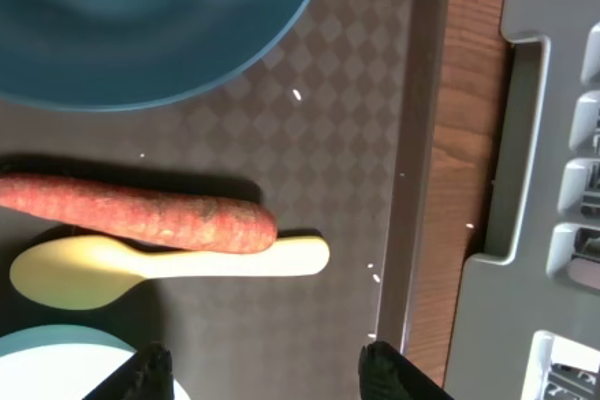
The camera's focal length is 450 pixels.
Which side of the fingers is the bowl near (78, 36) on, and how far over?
left by 7.3 cm
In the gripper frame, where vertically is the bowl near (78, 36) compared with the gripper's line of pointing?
up by 5.7 cm
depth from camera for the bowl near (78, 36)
17.6 cm
